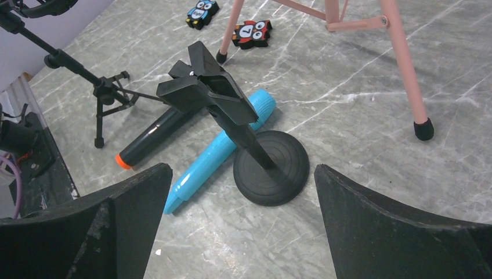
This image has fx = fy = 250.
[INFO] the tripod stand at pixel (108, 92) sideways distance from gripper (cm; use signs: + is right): -25.1
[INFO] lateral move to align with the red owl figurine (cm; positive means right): 0.7
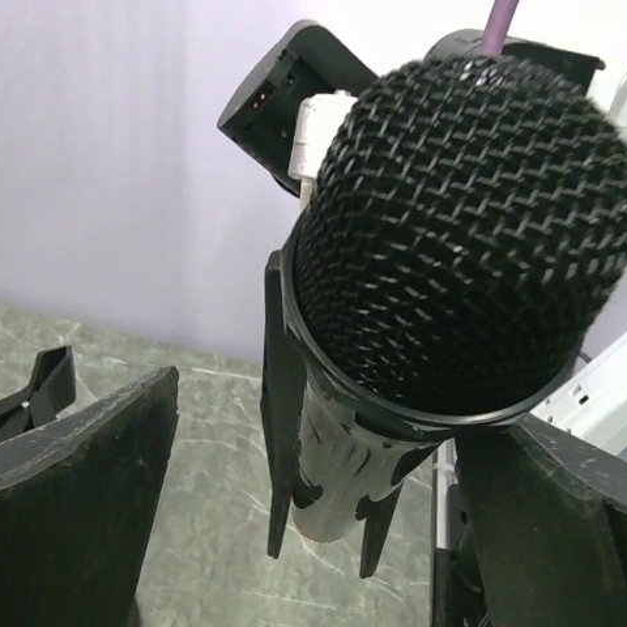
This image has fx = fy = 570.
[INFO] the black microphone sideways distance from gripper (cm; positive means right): 2.1
